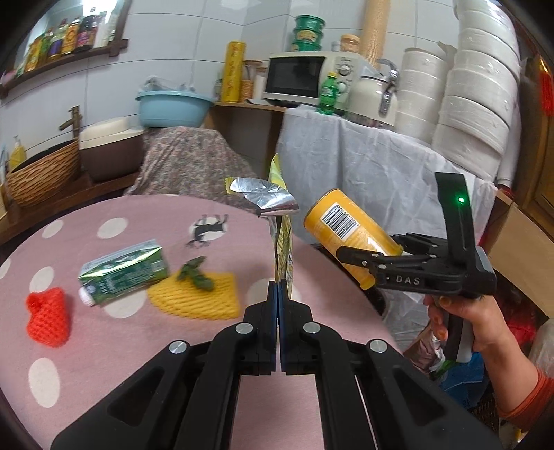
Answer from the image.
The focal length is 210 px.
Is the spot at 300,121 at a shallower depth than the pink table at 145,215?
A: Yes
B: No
B
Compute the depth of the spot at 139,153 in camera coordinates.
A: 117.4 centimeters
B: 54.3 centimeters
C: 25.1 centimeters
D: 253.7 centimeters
B
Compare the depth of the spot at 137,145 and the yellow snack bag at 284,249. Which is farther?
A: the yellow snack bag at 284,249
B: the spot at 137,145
B
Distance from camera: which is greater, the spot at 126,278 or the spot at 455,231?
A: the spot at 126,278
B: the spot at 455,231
A
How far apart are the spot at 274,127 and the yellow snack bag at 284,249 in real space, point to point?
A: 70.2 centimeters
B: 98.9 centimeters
B
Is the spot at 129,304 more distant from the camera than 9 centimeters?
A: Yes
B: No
A
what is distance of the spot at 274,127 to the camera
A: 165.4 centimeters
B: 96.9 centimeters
B
